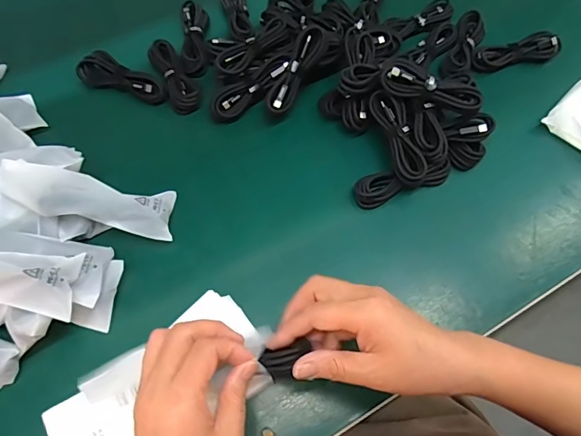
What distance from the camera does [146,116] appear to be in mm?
490

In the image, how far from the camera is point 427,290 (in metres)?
0.411

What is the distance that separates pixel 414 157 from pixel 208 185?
217 millimetres

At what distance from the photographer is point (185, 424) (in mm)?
253

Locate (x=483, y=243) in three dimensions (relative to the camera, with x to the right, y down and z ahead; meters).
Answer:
(0.200, 0.026, 0.437)

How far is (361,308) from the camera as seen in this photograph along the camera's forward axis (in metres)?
0.292

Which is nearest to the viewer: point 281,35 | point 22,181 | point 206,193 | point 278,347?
point 278,347

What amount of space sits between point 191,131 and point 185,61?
10.0 centimetres

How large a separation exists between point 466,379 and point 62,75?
547mm

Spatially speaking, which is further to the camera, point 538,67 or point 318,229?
point 538,67

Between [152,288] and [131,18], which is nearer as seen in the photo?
[152,288]

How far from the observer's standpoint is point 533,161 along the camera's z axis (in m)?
0.472

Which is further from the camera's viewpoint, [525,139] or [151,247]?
[525,139]

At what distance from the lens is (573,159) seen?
483 mm

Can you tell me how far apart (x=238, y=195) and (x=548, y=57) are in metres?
0.423

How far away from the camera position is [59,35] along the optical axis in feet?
1.825

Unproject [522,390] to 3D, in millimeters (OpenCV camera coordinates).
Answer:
(160, 119, 291)

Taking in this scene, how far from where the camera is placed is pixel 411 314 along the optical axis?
30.1 cm

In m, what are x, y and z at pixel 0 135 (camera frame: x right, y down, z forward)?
(-0.288, -0.082, 0.419)

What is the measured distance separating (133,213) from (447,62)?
408mm

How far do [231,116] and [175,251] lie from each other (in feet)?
0.544

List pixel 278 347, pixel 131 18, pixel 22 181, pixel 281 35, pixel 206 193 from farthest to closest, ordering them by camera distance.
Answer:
pixel 131 18 → pixel 281 35 → pixel 206 193 → pixel 22 181 → pixel 278 347

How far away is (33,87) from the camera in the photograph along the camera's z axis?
19.86 inches
